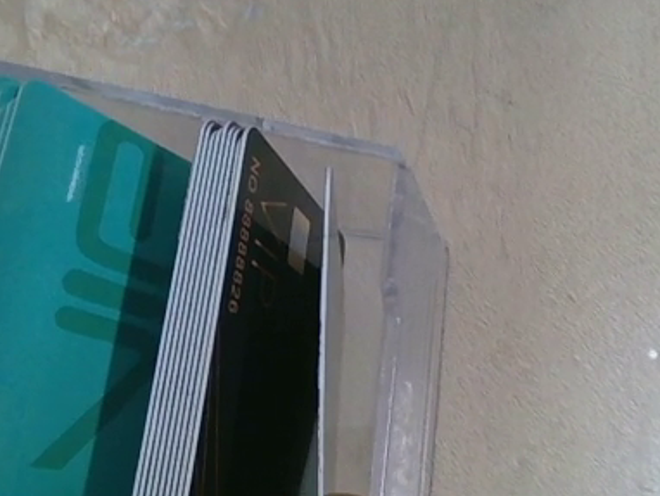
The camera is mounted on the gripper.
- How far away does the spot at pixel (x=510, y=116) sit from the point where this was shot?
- ~17.3cm
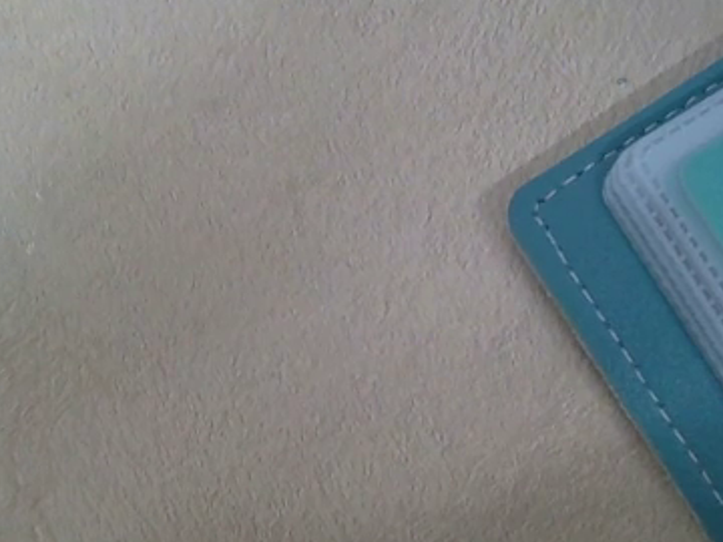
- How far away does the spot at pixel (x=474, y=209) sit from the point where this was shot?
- ~11.1cm
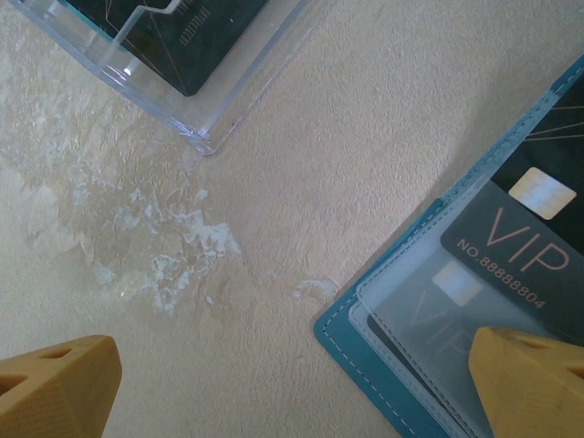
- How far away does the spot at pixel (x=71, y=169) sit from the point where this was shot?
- ~16.3cm
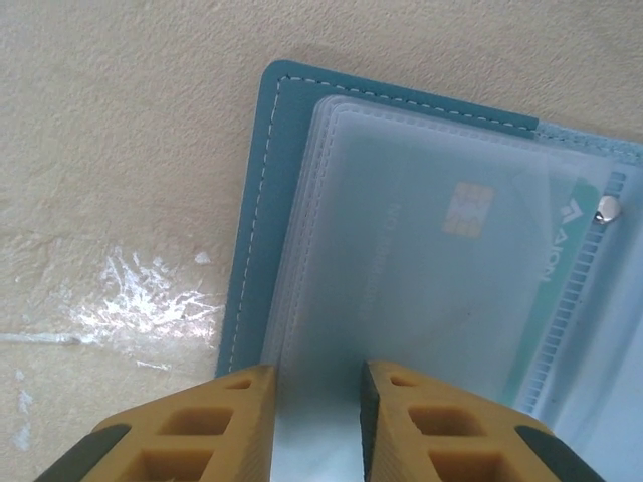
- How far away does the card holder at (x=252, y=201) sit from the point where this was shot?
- ~9.1cm
